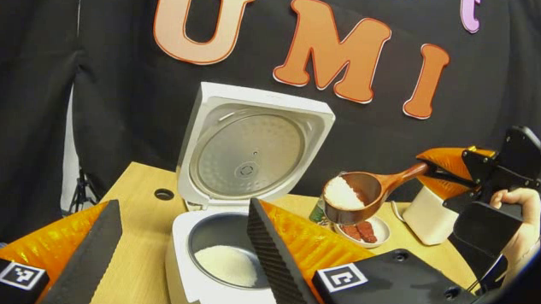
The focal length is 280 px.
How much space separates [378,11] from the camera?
0.76 meters

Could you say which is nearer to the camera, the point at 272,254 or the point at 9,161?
the point at 272,254

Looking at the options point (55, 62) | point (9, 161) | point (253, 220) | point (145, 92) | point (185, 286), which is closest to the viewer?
point (253, 220)

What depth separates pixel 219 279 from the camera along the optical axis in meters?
0.33

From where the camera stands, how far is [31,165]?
0.65m

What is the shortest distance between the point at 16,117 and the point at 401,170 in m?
1.35

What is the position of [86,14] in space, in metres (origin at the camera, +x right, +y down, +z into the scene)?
(-0.592, -0.508, 0.642)

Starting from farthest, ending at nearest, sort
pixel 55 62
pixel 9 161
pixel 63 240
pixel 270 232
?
1. pixel 55 62
2. pixel 9 161
3. pixel 270 232
4. pixel 63 240

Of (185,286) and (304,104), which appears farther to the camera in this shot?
(304,104)

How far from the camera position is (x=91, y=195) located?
1056 mm

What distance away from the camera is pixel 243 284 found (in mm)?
433

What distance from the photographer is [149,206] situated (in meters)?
0.65

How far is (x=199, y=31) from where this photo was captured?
0.74 m

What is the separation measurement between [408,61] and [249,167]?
2.491 feet

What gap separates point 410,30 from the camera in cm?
79.8

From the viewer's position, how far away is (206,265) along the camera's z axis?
0.44m

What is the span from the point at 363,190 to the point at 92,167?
104.9cm

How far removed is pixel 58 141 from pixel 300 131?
2.949 feet

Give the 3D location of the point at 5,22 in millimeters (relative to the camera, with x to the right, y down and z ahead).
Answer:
(-611, -324, 341)

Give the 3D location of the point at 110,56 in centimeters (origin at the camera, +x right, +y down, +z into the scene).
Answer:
(-53.4, -35.9, 75.5)

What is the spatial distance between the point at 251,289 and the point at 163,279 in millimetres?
217

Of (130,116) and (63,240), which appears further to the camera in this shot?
(130,116)

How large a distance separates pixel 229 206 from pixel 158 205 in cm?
27.5
